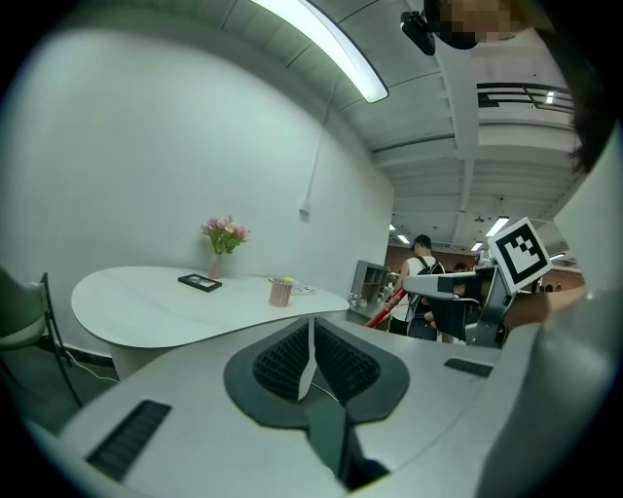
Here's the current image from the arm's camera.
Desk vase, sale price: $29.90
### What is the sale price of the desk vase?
The desk vase's sale price is $29.90.

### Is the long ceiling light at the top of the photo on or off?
The long ceiling light is on.

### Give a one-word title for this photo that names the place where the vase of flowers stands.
Tabletop

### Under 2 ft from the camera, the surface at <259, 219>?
Nope.

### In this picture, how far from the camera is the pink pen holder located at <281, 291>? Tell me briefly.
Depth: 1.9 ft.

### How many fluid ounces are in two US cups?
16 fluid ounces

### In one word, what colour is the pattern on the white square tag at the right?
Black

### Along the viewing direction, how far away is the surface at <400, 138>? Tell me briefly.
5.0 ft from the camera.

